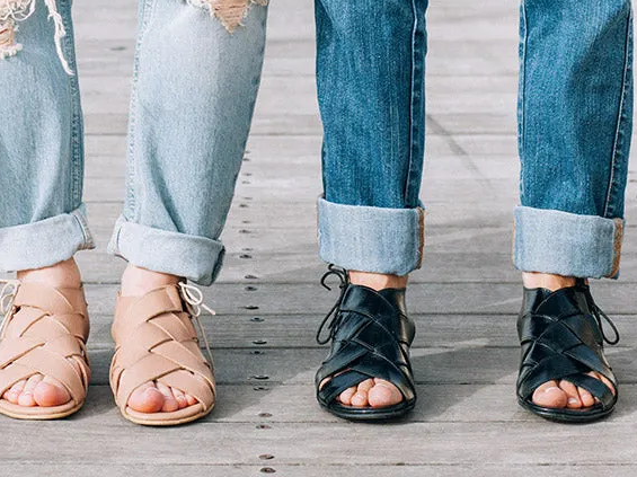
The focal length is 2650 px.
[INFO] true distance the tan leather sandal @ <161, 352> to the black leather sandal @ <365, 347> (feet): 0.7
[INFO] the surface at <365, 398> / the rolled denim cuff @ <167, 252> distance (feet): 0.9
[INFO] measured distance the surface at <24, 406> to the surface at <159, 177> (feet): 0.9
[INFO] the black leather sandal @ <365, 347> range from camera (feet): 9.2
[INFO] lens-to-surface at <408, 434> distance (feet): 9.0
[INFO] the tan leather sandal @ <161, 352> depth value (feet): 9.1
[INFO] the rolled denim cuff @ <167, 252> camera range (feet): 9.2
